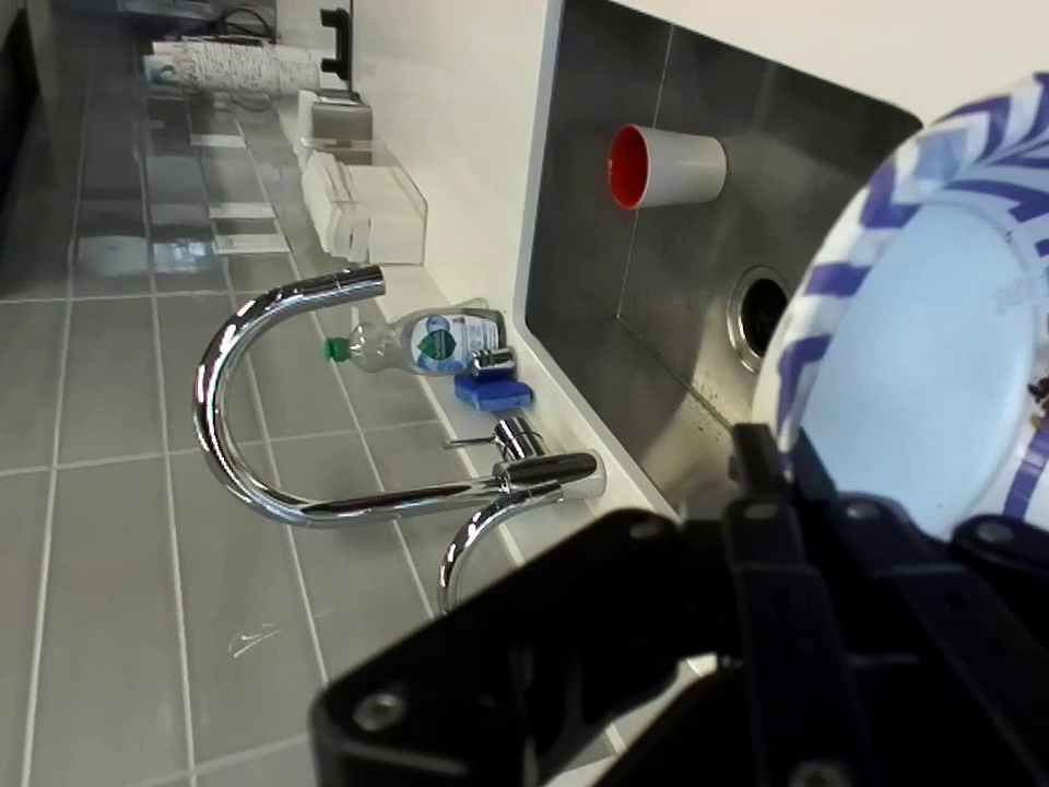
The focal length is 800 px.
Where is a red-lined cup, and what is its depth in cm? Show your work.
Pixel: (668, 165)
Endpoints: (608, 167), (726, 167)
Span in pixels = 726 - 608 = 118 px
Physical span ≈ 13.4 cm
Distance from the camera = focal length * physical span / span in pixels = 800 * 13.4 / 118 = 90.8 cm
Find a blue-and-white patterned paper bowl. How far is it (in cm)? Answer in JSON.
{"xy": [1022, 220], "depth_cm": 18.4}
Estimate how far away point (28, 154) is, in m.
1.499
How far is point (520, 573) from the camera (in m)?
0.110
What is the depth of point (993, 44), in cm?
41.5
